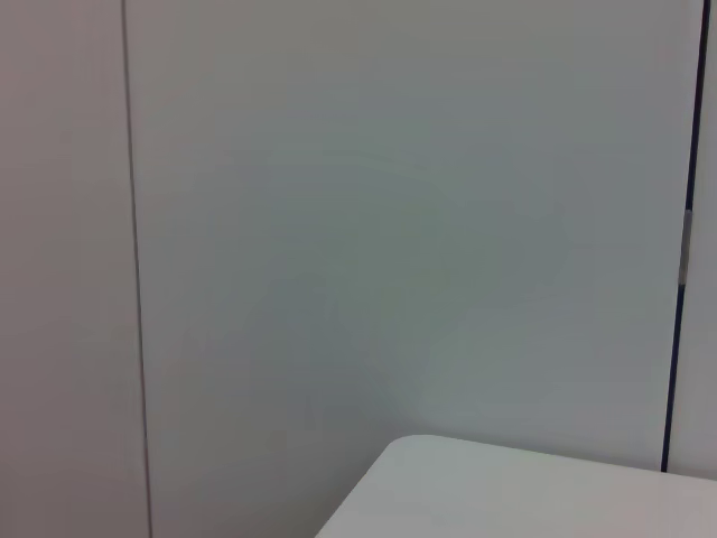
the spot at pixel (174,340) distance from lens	58 centimeters
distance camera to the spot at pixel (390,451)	48 centimeters
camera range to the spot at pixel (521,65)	45 centimeters
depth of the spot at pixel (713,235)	43 centimeters
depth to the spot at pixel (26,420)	65 centimeters
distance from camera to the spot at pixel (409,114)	48 centimeters
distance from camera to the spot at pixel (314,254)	52 centimeters
